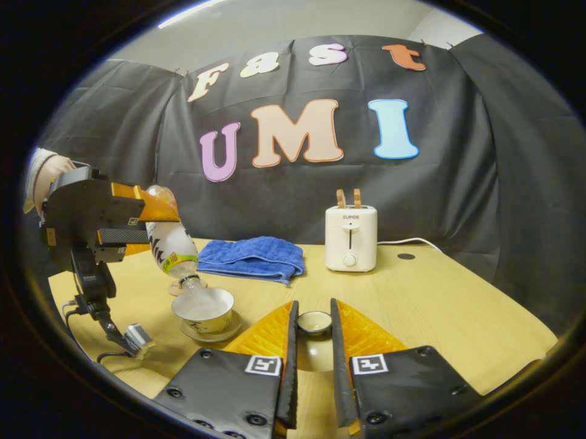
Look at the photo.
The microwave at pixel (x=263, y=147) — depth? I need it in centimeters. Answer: Not visible
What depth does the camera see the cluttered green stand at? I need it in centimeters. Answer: No cluttered green stand in this image
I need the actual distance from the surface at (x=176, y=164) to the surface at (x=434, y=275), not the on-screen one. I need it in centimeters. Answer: 129.0
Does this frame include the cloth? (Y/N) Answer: Y
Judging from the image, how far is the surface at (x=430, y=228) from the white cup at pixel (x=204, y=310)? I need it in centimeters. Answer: 72.1
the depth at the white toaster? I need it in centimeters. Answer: 44.6
